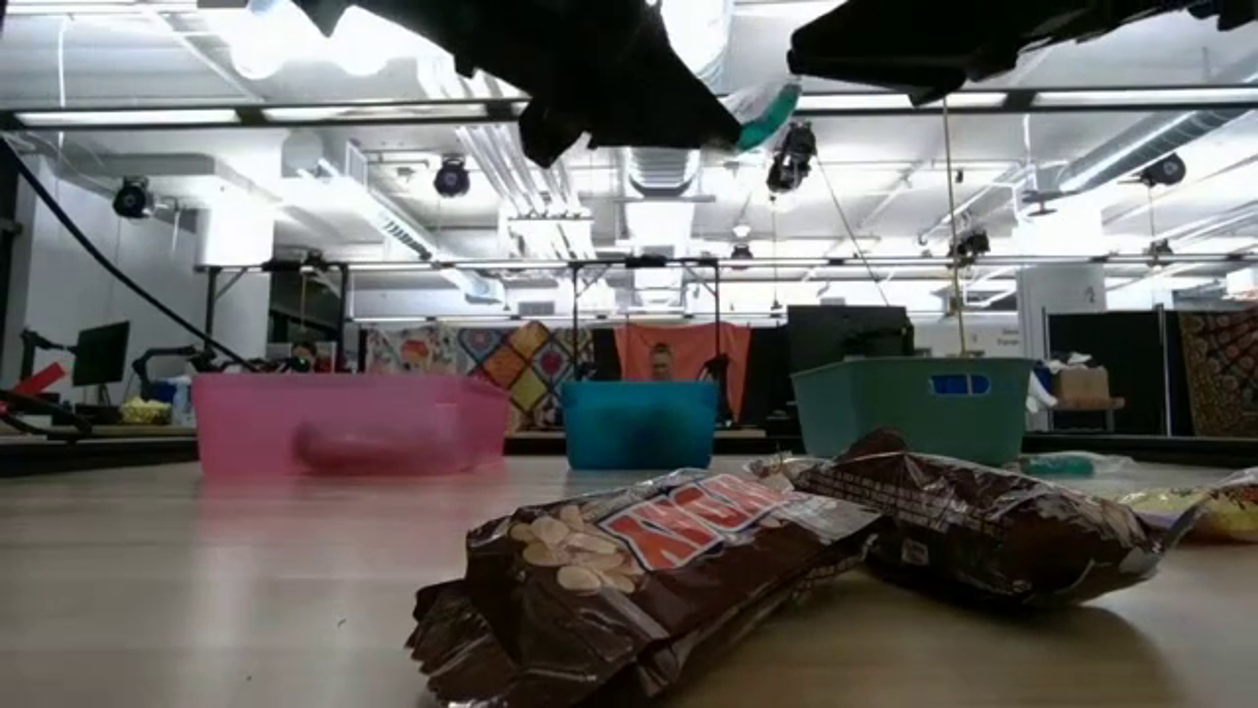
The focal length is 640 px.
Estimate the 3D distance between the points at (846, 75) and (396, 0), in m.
0.222
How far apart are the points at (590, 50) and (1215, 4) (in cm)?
31.8
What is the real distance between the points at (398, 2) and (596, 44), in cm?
10.7
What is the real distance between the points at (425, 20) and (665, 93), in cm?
11.7
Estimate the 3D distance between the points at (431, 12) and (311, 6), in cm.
5.1
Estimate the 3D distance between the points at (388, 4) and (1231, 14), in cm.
41.5
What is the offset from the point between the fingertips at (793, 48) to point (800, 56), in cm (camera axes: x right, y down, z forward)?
0.7, -0.2, 1.3
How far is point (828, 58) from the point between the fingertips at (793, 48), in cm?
2.4
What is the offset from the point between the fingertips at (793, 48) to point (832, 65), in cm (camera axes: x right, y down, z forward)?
2.3, 0.3, 1.2
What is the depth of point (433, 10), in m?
0.294
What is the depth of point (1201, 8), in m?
0.332
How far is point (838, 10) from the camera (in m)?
0.286
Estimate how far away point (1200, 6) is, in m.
0.331
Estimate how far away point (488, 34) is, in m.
0.295
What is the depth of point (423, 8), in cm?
29.2
